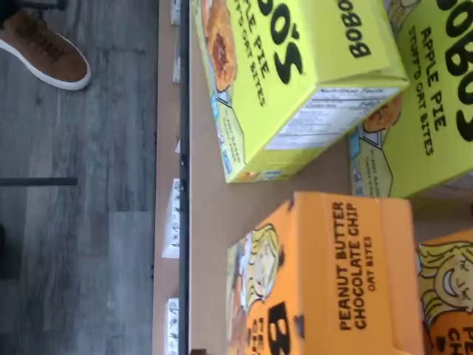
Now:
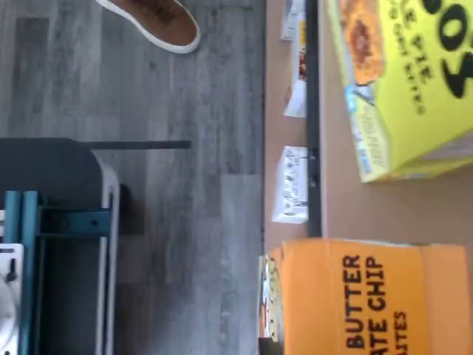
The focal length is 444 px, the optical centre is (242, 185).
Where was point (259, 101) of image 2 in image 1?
[151, 140]
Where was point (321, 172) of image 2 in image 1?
[190, 175]
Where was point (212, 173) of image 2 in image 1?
[100, 211]
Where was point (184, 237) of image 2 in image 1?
[66, 279]
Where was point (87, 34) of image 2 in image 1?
out of view
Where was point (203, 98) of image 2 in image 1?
[92, 135]
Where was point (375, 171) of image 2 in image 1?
[234, 168]
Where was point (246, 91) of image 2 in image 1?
[138, 130]
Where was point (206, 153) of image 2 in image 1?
[94, 190]
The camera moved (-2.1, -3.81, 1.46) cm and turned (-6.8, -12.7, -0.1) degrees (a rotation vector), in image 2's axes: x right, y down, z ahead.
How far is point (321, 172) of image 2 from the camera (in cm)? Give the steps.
In image 1: (190, 175)
Lens distortion: small
Corrected for the turn = (190, 175) rotated by (6.8, 12.7, 0.1) degrees = (289, 122)
Shift in y = 122 − 172 = -50 px
Pixels from centre = 122 − 185 = -63 px
Depth = (focal length × move down − pixels from centre × move ahead) ÷ shift = (444 × (-3.81) − (-63) × 1.46) ÷ (-50) = (-1691.64 − (-91.98)) ÷ (-50) = -1599.66 ÷ (-50) = 32.0 cm
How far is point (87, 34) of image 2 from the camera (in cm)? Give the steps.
In image 1: out of view, so can't triangulate
Depth by eye ≈ 109.7 cm
